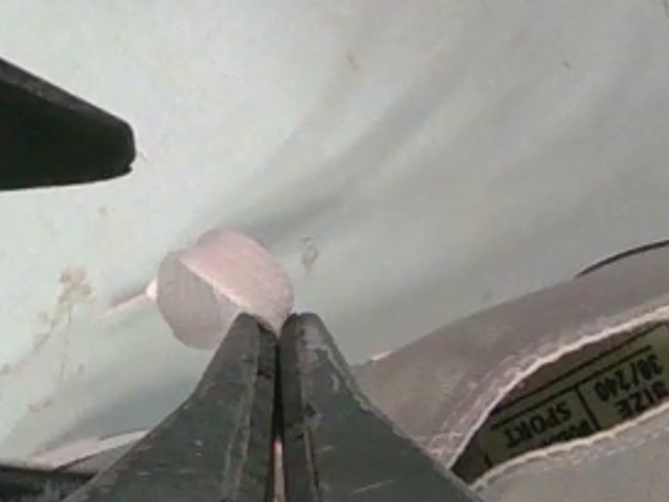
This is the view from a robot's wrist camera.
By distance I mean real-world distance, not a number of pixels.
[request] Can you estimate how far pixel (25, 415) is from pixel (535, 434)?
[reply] Estimated: 163 mm.
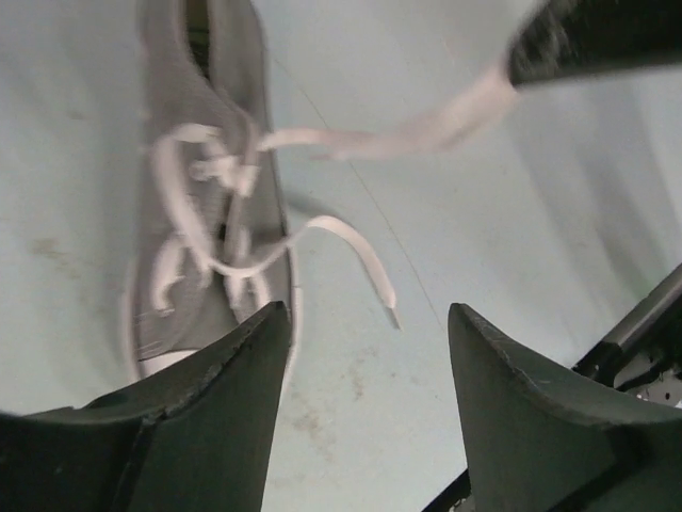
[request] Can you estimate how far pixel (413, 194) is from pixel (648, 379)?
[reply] Estimated: 265 mm.
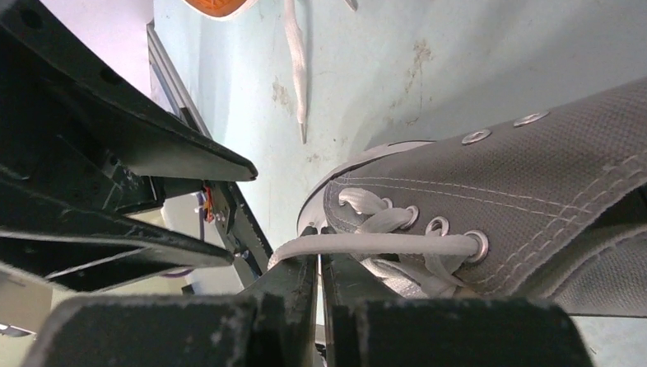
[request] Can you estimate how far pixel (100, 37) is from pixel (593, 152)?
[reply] Estimated: 728 mm.
